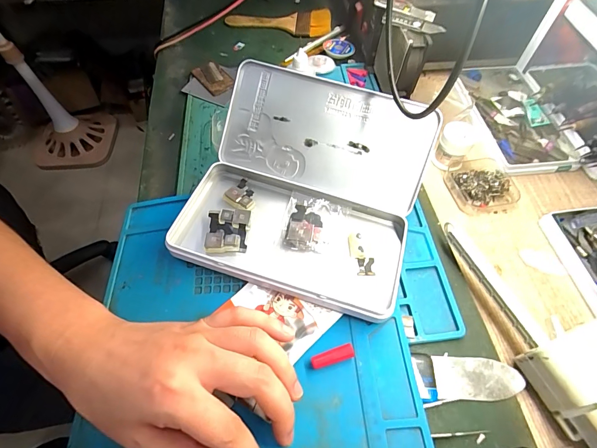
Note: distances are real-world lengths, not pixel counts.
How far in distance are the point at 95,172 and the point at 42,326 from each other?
131.6 cm

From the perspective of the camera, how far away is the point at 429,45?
35.5 cm

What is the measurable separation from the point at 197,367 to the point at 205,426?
0.105 feet

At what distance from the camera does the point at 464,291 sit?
0.985 feet

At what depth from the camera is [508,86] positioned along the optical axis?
1.448ft

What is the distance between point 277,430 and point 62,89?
165.4cm

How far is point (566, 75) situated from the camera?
1.428 ft

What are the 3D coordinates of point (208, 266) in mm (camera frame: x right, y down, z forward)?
(-74, 35, 277)

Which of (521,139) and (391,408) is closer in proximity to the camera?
(391,408)

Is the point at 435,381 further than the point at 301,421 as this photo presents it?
Yes

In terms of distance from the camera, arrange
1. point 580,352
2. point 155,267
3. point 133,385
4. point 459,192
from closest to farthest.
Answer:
point 133,385
point 580,352
point 155,267
point 459,192

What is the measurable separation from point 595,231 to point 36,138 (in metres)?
1.724

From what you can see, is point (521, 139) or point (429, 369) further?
point (521, 139)

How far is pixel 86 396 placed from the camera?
0.203 meters

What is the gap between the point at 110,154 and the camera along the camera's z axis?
1.380 m

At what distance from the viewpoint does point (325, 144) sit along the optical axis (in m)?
0.321

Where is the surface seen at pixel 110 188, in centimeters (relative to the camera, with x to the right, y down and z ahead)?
(-74.3, -14.0, 132.4)

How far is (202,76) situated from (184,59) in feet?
0.162

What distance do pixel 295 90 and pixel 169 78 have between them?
0.754 feet

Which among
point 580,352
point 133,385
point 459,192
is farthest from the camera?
point 459,192

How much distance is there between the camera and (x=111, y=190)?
4.341 ft

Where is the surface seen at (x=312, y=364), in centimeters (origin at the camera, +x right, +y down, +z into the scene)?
(1.0, 10.6, 25.2)

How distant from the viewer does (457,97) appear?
413 mm
